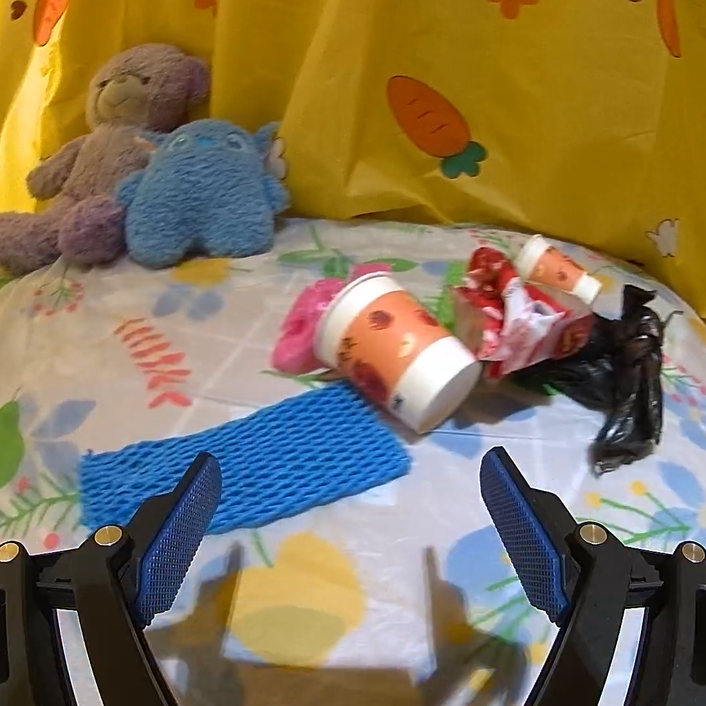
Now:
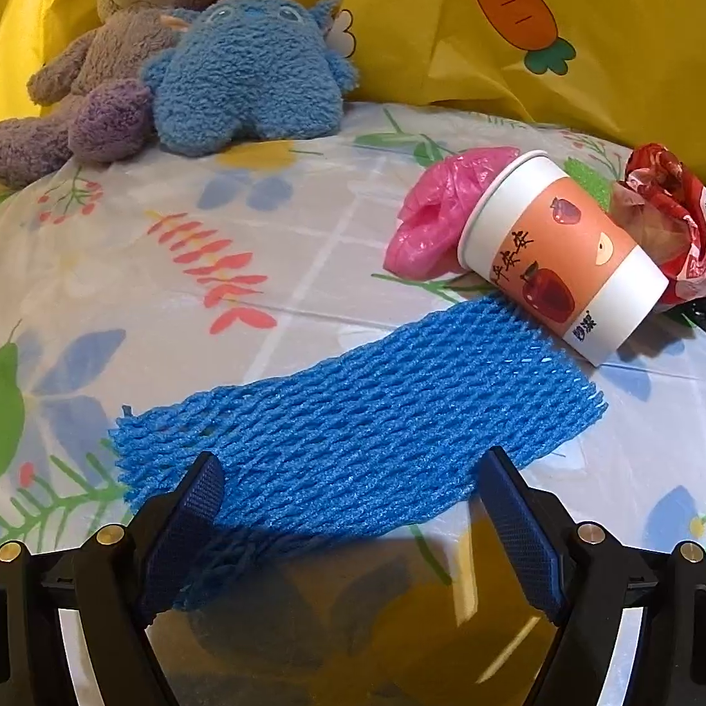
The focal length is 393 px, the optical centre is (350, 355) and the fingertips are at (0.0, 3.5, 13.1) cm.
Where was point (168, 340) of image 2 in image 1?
[121, 410]
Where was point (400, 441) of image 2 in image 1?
[245, 482]
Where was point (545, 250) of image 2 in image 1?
[365, 349]
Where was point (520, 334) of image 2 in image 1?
[351, 410]
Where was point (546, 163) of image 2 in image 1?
[379, 282]
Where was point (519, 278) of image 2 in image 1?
[352, 371]
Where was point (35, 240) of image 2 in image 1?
[32, 326]
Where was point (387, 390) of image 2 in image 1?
[243, 447]
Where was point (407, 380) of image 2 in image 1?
[257, 441]
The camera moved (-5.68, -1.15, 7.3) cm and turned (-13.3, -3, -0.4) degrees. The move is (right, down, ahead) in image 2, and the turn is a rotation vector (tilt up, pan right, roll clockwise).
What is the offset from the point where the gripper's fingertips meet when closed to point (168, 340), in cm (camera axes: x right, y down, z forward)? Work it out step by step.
Same point in image 1: (121, 410)
Lens distortion: too large to triangulate
Depth: about 15.7 cm
Right of the camera: about -7.9 cm
Down from the camera: about -0.7 cm
Offset = (right, down, depth) - fingertips = (-7.9, -0.7, 15.7) - (0.0, 3.5, 13.1) = (-7.9, -4.2, 2.6) cm
Would the fingertips close on that exact spot? no
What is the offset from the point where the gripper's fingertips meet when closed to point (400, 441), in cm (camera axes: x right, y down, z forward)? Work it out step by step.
Same point in image 1: (245, 482)
Lens distortion: too large to triangulate
Depth: about 12.6 cm
Right of the camera = (x - centre x) * depth / focal length = (400 - 350) * 12.6 / 393 = 1.6 cm
Down from the camera = (y - centre y) * depth / focal length = (441 - 355) * 12.6 / 393 = 2.8 cm
Offset = (right, down, depth) - fingertips = (1.6, 2.8, 12.6) - (0.0, 3.5, 13.1) = (1.6, -0.7, -0.5) cm
Would the fingertips close on that exact spot? yes
